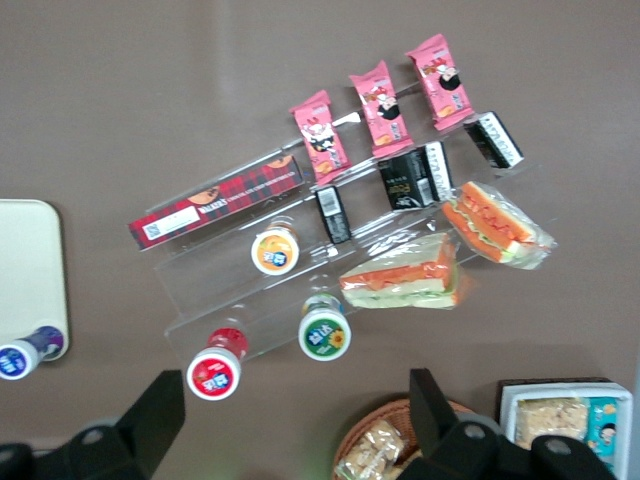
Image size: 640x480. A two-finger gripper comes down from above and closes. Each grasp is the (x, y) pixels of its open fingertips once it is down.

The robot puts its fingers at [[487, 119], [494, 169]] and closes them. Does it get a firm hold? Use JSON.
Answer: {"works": false, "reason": "too_narrow"}

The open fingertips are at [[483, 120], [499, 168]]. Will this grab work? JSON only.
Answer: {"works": false, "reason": "too_narrow"}

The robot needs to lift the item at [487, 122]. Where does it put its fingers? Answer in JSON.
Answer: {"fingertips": [[471, 160], [511, 128]]}

